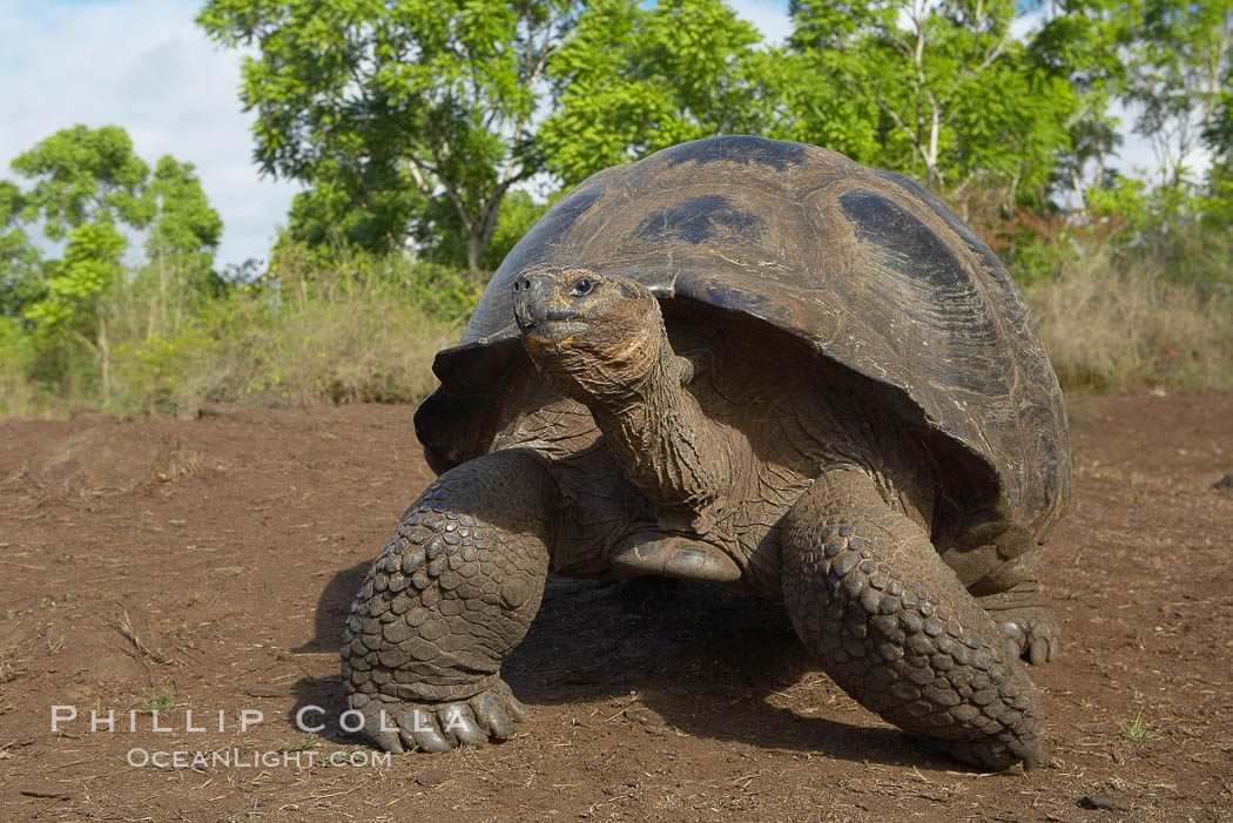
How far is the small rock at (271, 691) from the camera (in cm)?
342.4
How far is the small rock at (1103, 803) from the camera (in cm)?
248.0
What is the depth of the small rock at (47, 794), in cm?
256.4
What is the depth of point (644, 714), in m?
3.184
